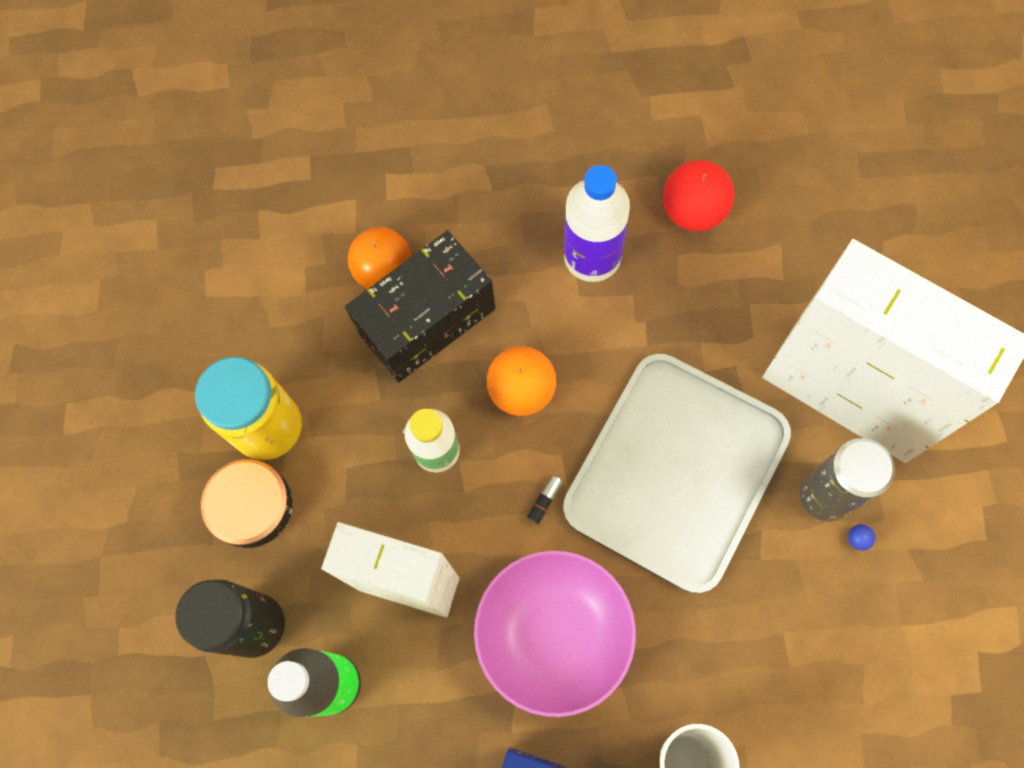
The camera is separated from the can at 847,479 by 877 millimeters.
The camera is separated from the surface at 458,270 by 1007 millimeters.
The camera is separated from the bowl at 554,633 by 972 millimeters.
